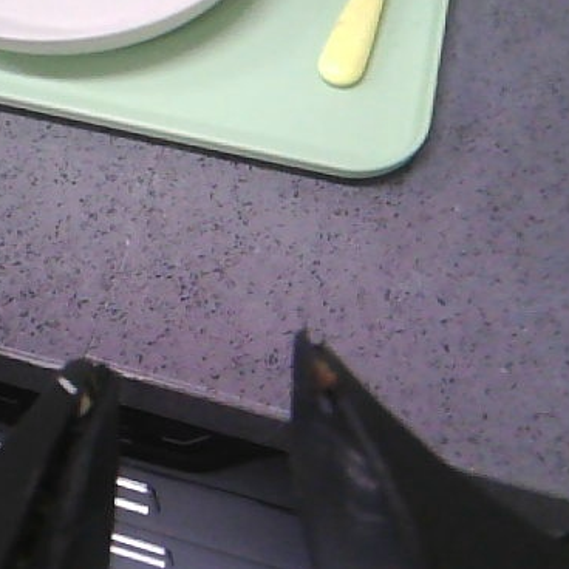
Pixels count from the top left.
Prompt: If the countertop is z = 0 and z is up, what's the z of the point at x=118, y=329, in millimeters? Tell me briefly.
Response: The point at x=118, y=329 is 0 millimeters above the countertop.

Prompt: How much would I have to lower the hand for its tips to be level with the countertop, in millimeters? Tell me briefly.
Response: The tool tip's height over the countertop is 170 millimeters.

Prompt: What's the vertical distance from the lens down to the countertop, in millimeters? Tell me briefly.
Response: The lens's height over the countertop is 285 millimeters.

